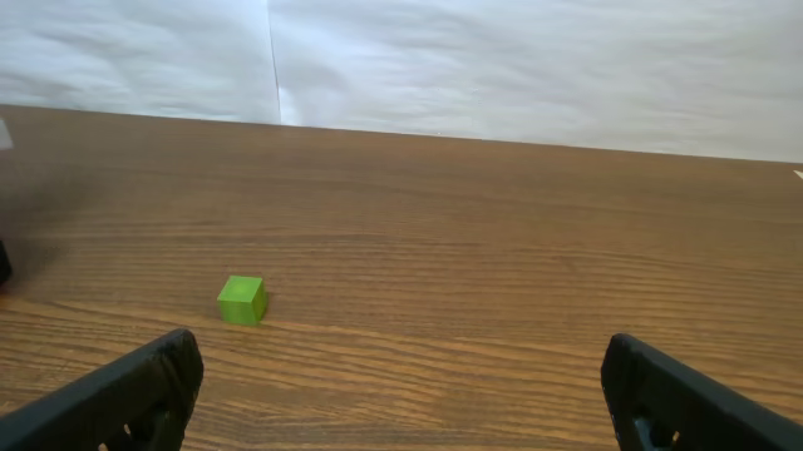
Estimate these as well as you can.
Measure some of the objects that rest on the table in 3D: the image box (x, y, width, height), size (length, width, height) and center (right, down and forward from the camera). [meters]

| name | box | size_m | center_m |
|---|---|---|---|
| green cube | [218, 276, 49, 50] | [0.030, 0.027, 0.024] | [-0.123, 0.060, 0.324] |

